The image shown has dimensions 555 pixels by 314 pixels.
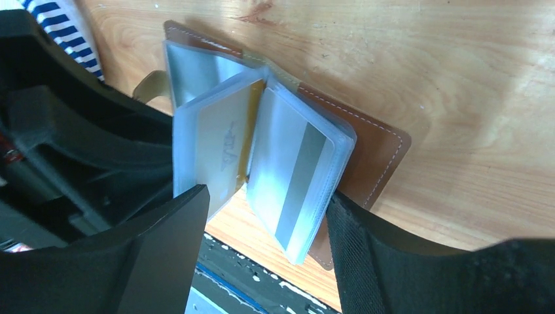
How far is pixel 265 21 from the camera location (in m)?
0.15

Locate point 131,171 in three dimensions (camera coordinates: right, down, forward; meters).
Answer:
(-0.070, 0.008, 0.137)

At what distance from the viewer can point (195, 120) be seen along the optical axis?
0.380 feet

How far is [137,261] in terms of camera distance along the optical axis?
7.5 centimetres

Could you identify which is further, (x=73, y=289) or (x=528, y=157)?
(x=528, y=157)

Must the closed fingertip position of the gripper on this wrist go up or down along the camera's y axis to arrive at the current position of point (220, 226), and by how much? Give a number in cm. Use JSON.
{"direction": "down", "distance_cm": 4.7}

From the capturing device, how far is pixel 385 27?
0.12 m

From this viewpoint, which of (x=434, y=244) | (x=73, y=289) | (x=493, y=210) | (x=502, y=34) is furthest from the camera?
(x=493, y=210)

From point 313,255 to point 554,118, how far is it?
15.5 centimetres

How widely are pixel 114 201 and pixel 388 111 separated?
5.61 inches

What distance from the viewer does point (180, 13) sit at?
0.577ft

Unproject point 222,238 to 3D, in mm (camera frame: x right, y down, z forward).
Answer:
(-51, 80, 272)

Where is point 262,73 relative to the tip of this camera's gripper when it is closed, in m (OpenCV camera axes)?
(-0.001, -0.063, 0.000)

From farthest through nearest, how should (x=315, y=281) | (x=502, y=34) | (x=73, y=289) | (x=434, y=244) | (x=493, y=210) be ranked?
(x=315, y=281) → (x=493, y=210) → (x=502, y=34) → (x=434, y=244) → (x=73, y=289)

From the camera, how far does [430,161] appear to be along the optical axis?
12.9 cm

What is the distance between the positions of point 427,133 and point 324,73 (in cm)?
5.5

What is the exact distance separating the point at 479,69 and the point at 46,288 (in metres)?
0.14

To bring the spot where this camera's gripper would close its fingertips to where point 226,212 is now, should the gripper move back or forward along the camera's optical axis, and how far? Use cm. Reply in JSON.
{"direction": "forward", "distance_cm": 9.9}

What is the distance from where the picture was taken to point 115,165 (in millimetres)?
114

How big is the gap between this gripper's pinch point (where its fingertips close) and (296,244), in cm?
3.9

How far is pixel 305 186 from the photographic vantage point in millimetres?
141

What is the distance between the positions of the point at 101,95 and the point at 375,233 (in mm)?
133

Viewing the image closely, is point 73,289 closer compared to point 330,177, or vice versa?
point 73,289

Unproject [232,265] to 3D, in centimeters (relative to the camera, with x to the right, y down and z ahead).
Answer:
(-4.3, 11.2, 28.5)

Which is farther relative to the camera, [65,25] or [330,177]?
[65,25]

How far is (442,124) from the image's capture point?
0.393 ft

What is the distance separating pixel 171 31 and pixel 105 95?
0.248 feet
